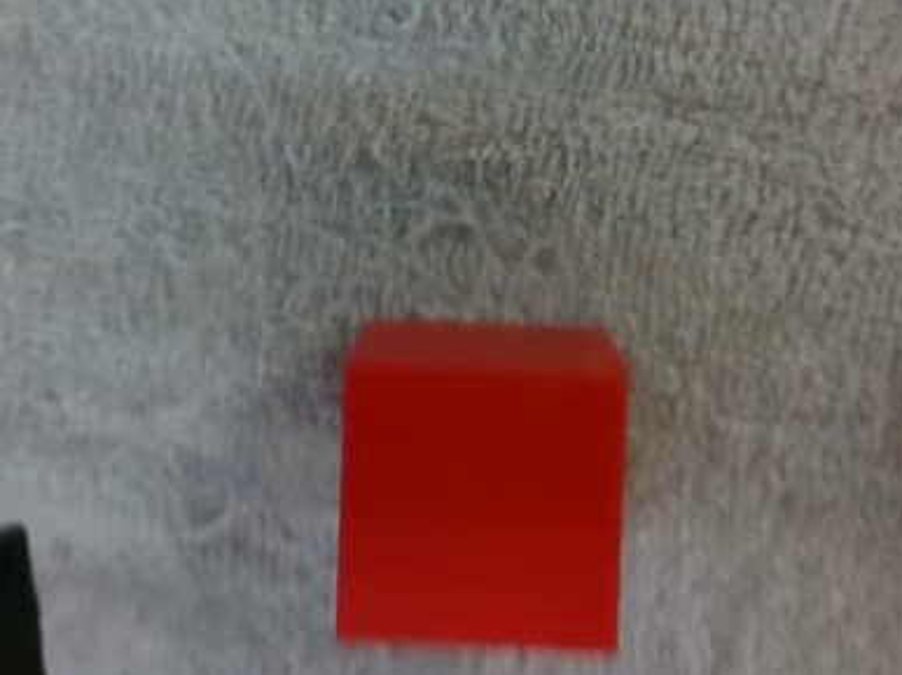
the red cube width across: 39 mm
